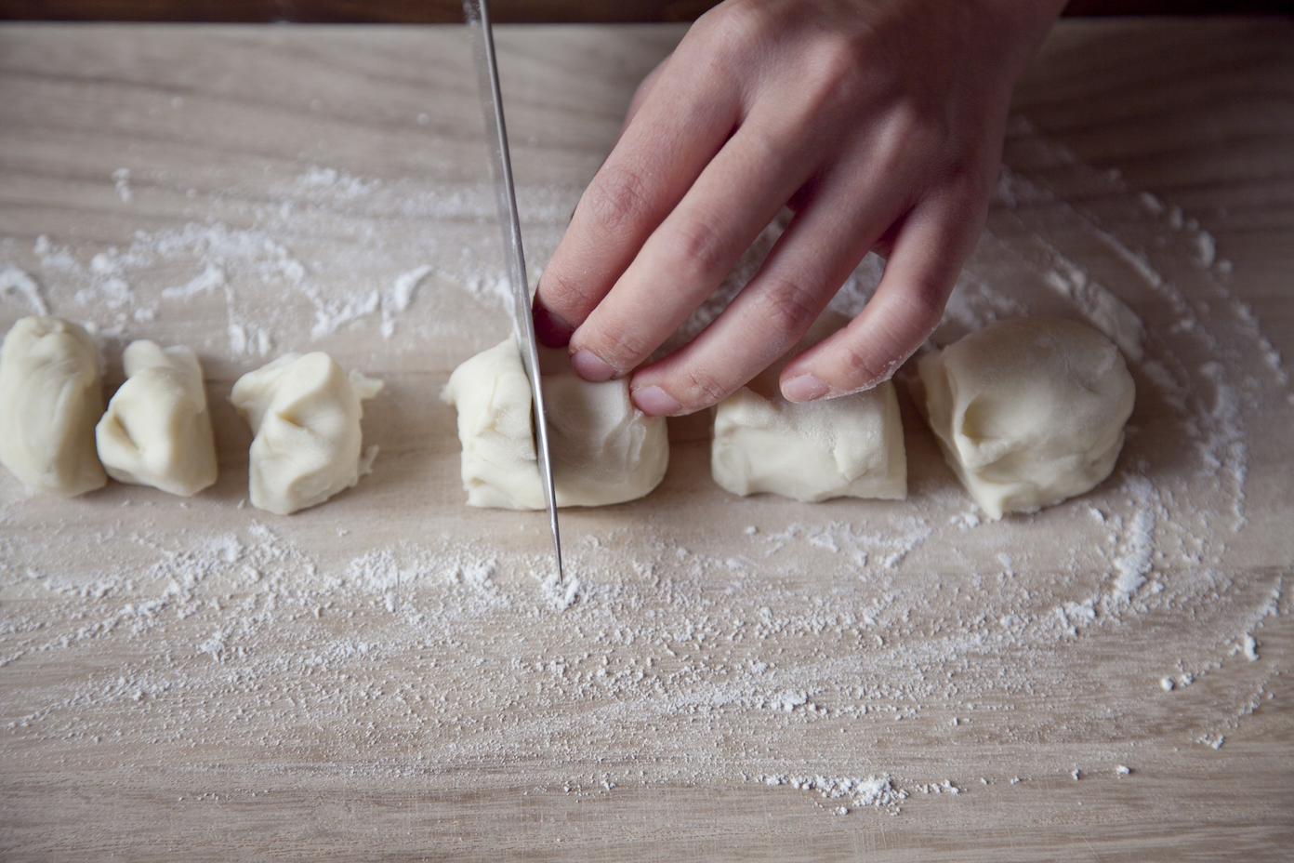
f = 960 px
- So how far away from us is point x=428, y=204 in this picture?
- approx. 26.6 cm
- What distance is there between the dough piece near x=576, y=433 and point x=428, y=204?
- approx. 9.0 cm
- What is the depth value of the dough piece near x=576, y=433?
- approx. 22.0 cm
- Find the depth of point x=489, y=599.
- approx. 23.2 cm
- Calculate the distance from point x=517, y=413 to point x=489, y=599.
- approx. 4.7 cm
